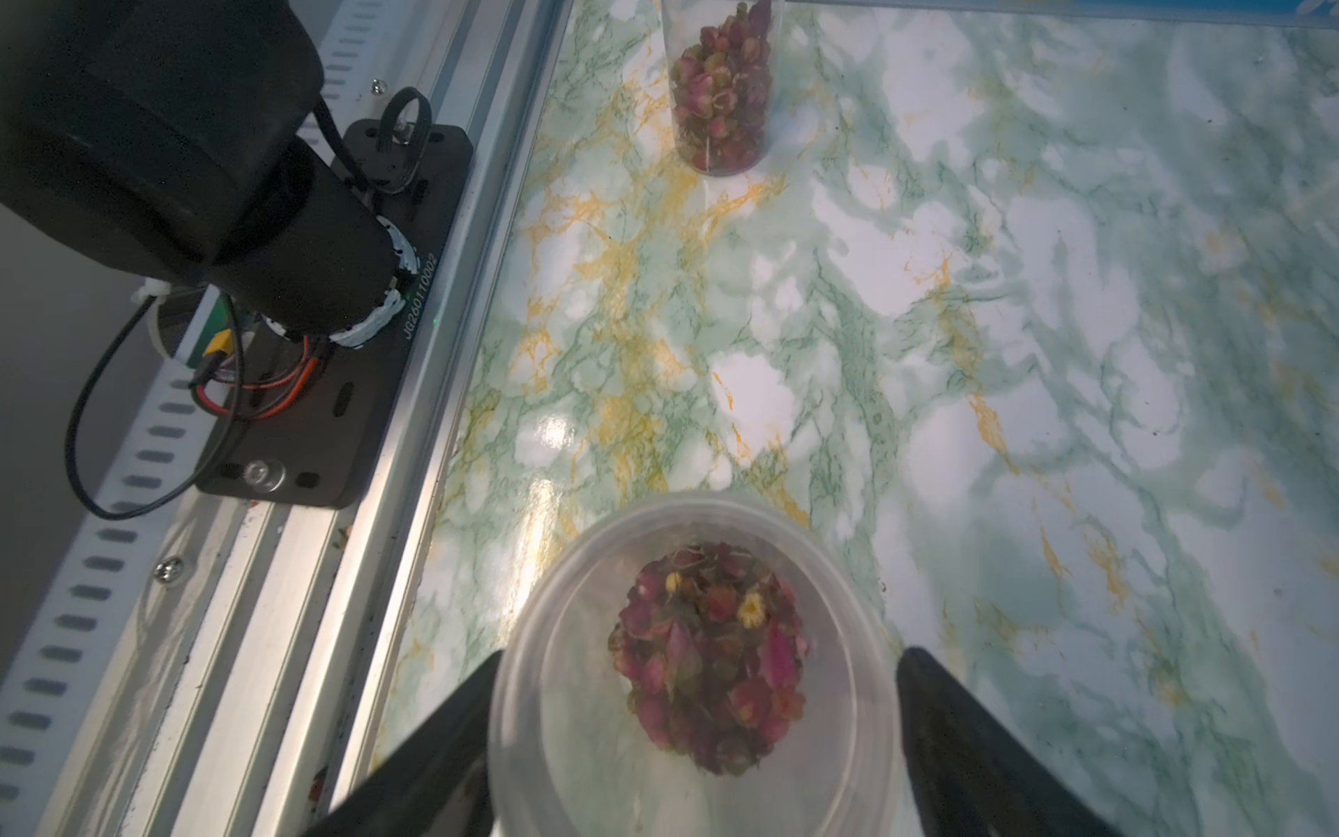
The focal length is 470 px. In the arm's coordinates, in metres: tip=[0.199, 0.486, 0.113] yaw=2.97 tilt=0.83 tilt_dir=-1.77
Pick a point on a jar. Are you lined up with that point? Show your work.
Jar: at (718, 33)
Spot straight below the gripper: (688, 637)
Offset right in the image: about 0.008 m
Offset up in the image: about 0.232 m
Image right, in the arm's axes = (cos(yaw), sin(yaw)) = (cos(2.97), sin(2.97)) = (-0.985, 0.171)
Image up, in the arm's axes = (-sin(yaw), cos(yaw)) = (-0.171, -0.985)
Move = offset right * image right + offset up * image up = 0.008 * (-0.985, 0.171) + 0.232 * (-0.171, -0.985) = (-0.048, -0.227) m
New position = tip + move = (0.199, 0.486) + (-0.048, -0.227) = (0.151, 0.259) m
Distance to move = sqrt((-0.048)^2 + (-0.227)^2) = 0.232 m
Lined up (within 0.02 m)? 0.232 >= 0.02, so no
